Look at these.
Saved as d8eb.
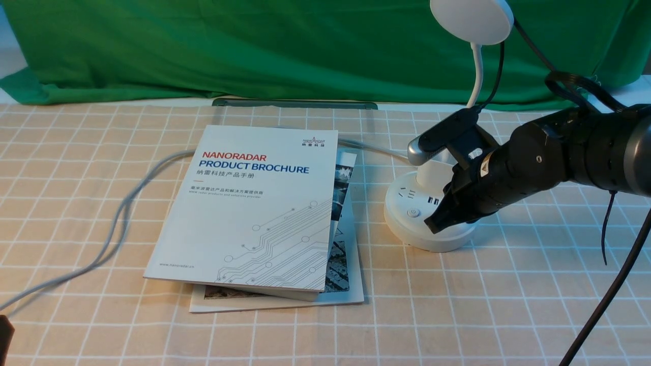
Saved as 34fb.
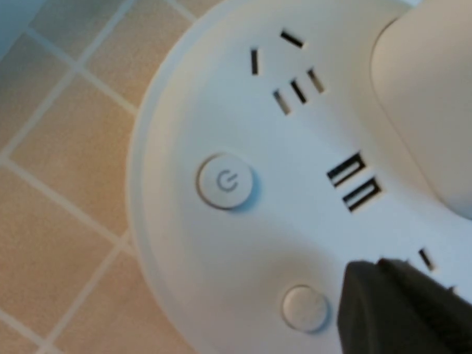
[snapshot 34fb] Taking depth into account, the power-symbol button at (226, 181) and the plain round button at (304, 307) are 4 cm apart.
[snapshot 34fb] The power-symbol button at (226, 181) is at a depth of 13 cm.
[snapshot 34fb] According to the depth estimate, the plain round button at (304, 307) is 13 cm from the camera.
